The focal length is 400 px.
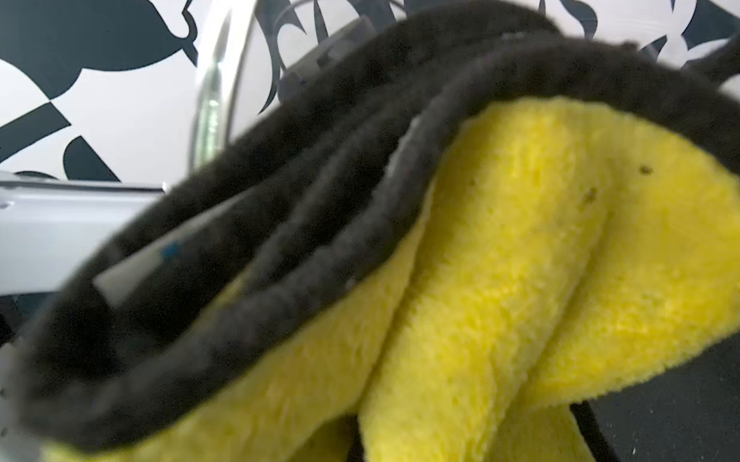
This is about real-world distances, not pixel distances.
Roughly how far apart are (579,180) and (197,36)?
63.0 centimetres

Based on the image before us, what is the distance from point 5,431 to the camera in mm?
311

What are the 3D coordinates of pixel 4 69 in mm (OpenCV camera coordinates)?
(-429, -184, 517)

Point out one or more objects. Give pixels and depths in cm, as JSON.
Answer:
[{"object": "cloth", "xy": [520, 287], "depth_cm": 6.1}]

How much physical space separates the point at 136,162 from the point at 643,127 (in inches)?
25.81

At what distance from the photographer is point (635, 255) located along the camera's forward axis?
0.062 m

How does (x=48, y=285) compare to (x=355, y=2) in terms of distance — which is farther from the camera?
(x=355, y=2)

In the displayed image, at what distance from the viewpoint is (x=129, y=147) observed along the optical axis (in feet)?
1.928

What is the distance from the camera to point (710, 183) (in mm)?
54

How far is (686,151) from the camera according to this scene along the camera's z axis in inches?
2.10

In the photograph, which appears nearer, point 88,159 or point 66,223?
point 66,223

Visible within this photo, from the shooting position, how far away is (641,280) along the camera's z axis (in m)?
0.063

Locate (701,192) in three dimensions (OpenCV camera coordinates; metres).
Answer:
(0.051, -0.005, 0.055)

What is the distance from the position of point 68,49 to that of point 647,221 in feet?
2.173

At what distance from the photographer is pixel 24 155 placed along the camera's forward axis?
55.5 cm

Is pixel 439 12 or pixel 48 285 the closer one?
pixel 439 12

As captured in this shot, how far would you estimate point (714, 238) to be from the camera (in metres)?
0.058
